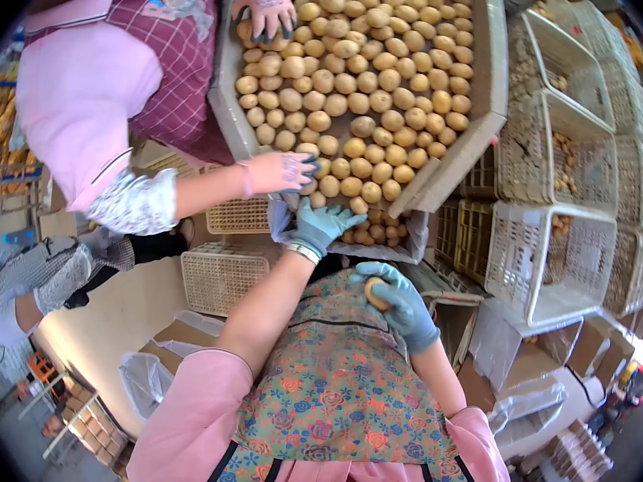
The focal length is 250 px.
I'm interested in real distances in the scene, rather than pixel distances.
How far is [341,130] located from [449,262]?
0.94 m

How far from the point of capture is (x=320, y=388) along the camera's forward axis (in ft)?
0.88

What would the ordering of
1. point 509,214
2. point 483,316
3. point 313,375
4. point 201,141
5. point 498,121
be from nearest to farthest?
1. point 313,375
2. point 498,121
3. point 201,141
4. point 509,214
5. point 483,316

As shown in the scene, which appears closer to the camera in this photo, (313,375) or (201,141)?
(313,375)

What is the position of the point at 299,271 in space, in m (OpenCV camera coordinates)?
(-0.041, 0.056, 0.458)

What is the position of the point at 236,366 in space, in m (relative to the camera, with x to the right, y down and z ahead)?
(-0.117, 0.170, 0.294)

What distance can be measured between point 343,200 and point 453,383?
0.47 meters

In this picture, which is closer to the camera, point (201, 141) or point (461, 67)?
point (461, 67)

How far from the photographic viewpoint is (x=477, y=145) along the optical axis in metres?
0.39

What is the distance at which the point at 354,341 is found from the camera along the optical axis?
0.42 m

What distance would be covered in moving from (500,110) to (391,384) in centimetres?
53.1

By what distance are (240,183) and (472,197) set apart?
37.60 inches

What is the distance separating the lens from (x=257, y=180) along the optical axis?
415 mm

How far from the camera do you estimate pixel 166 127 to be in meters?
0.38

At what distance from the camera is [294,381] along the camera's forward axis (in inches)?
10.97

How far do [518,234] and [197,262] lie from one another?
1.40m

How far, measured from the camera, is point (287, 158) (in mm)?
438

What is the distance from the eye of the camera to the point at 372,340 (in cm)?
45.4

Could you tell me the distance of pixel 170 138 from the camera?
1.402 ft

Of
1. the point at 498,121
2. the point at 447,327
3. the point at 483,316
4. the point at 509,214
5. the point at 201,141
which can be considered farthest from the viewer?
the point at 447,327

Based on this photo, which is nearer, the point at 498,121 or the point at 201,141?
the point at 498,121

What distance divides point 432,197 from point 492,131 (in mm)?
196

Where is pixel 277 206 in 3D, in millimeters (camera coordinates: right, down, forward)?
(-125, -97, 693)
